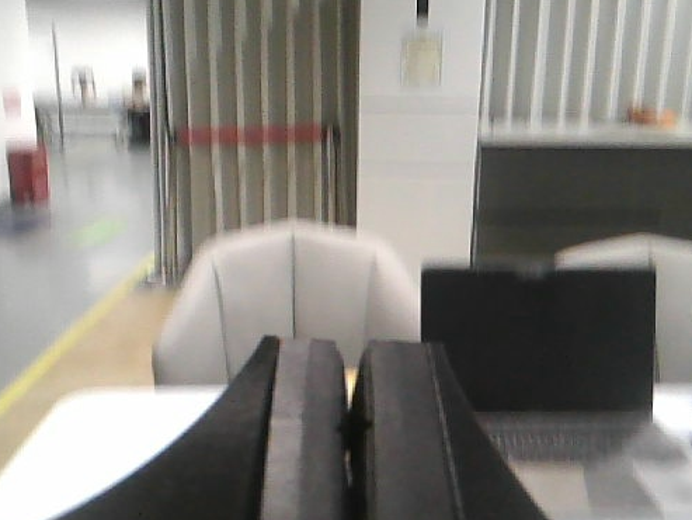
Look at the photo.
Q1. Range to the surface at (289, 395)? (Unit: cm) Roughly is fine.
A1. About 10 cm

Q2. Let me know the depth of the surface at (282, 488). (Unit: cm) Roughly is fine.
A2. About 8 cm

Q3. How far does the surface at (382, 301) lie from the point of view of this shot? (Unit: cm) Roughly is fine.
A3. About 123 cm

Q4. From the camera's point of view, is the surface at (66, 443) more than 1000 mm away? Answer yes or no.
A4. No

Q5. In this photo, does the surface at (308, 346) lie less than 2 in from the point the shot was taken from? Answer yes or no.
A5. No

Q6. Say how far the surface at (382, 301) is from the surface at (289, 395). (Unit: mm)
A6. About 1134 mm

